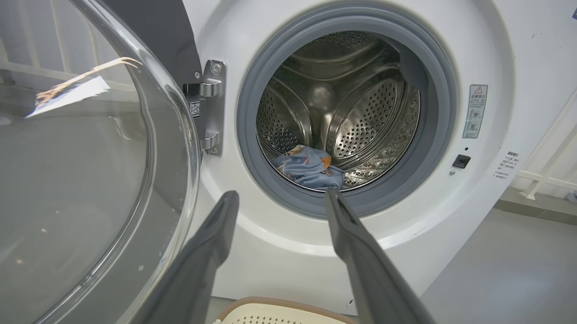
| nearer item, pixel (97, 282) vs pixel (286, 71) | pixel (97, 282) |
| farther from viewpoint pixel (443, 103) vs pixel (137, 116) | pixel (443, 103) |
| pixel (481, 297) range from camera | 27 in |
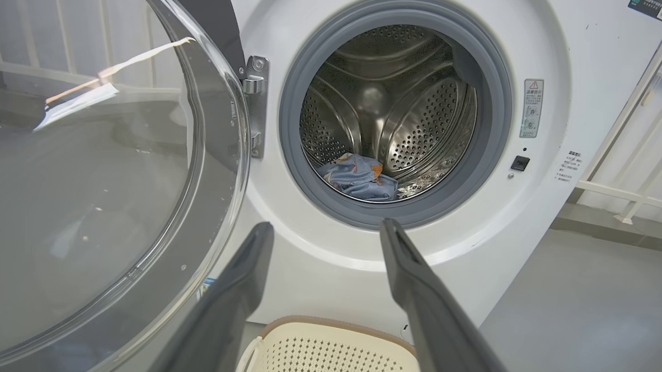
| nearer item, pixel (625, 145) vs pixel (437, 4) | pixel (437, 4) |
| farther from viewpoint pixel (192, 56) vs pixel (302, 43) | pixel (302, 43) |
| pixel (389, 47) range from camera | 24 in |
